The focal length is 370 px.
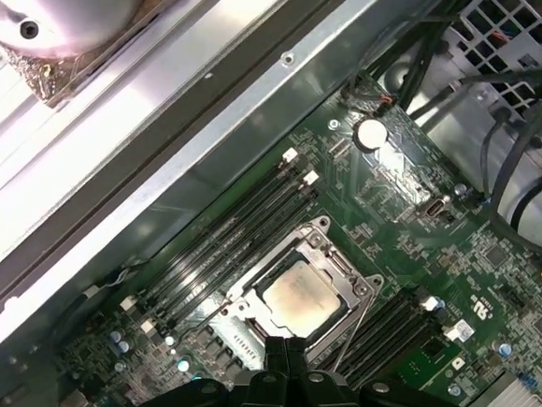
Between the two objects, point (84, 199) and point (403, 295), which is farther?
point (403, 295)

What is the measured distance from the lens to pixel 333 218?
26.3 cm

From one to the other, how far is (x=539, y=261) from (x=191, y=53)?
0.300 meters

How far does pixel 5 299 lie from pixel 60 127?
21.5 centimetres

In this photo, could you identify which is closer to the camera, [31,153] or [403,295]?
[403,295]

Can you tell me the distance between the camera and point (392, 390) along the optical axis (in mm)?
105

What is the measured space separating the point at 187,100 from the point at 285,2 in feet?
0.143

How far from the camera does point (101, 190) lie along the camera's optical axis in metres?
0.113

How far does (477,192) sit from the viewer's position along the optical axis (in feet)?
0.865

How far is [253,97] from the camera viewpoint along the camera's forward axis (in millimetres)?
116

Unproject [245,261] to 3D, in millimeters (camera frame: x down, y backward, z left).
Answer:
(41, -258, 18)

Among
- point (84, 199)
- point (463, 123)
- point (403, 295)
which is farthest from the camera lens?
point (463, 123)

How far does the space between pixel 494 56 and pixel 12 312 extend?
0.301 m

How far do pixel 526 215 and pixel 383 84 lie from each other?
0.471ft

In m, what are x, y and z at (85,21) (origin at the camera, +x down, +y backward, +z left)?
(-0.133, -0.267, 0.135)

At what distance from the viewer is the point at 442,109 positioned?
0.281 meters

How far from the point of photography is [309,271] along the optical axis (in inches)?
9.96

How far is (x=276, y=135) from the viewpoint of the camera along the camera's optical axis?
25.0cm

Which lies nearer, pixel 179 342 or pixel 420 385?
pixel 420 385

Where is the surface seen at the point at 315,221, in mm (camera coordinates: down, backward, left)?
(13, -261, -31)

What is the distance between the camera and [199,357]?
0.257 metres

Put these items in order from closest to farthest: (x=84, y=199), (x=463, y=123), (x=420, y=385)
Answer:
(x=84, y=199) < (x=420, y=385) < (x=463, y=123)
